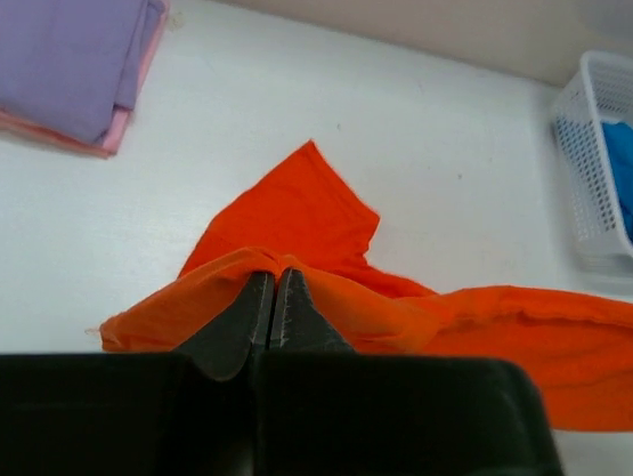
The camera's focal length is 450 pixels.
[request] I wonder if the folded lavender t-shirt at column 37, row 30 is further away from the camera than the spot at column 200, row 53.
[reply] no
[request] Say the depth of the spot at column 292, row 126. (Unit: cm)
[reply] 61.5
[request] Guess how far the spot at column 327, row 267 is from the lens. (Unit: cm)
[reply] 57.6
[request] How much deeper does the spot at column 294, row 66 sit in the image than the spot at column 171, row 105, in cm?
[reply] 8.5
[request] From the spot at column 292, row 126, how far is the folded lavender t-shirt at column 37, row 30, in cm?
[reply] 32.1
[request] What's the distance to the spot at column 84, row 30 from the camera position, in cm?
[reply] 50.0
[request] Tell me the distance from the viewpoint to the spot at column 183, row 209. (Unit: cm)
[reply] 52.9
